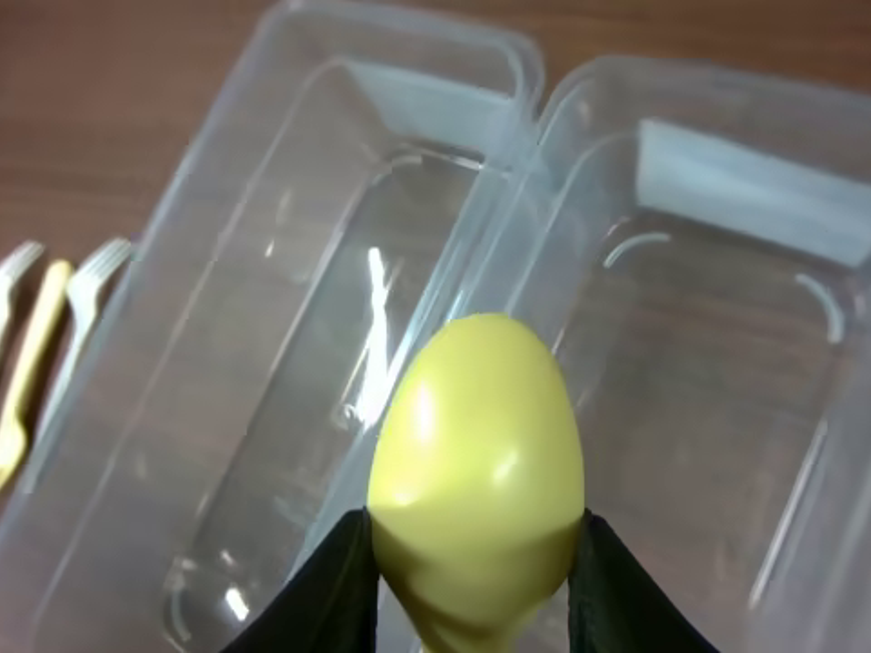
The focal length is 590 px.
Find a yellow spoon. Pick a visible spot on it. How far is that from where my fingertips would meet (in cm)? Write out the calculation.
Where the fingertips would meet: at (472, 540), depth ≈ 9.5 cm
Yellow spoon: at (476, 474), depth ≈ 8.5 cm
Ahead = object depth − fingertip depth = 8.5 − 9.5 = -1.0 cm
Right of the fingertips ≈ 0.1 cm
Down from the fingertips ≈ -1.3 cm
Total distance = √(ahead² + right² + down²) = √((-1.0)² + 0.1² + (-1.3)²) = 1.6 cm
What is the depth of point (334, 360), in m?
0.311
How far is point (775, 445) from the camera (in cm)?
23.8
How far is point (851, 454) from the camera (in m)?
0.229
